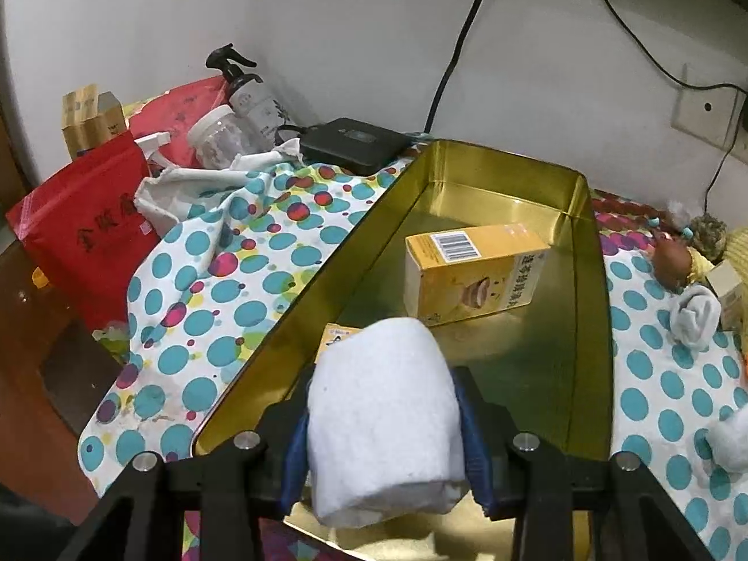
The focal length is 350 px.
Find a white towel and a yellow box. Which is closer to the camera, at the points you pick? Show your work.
White towel: at (386, 454), depth ≈ 7.3 cm
Yellow box: at (469, 272), depth ≈ 19.3 cm
Comparison: 7.3 < 19.3
Answer: white towel
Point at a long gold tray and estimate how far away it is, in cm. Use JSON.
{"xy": [539, 358], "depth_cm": 20.1}
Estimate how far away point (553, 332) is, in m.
0.215
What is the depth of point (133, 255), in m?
0.302
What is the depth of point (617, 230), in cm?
31.5
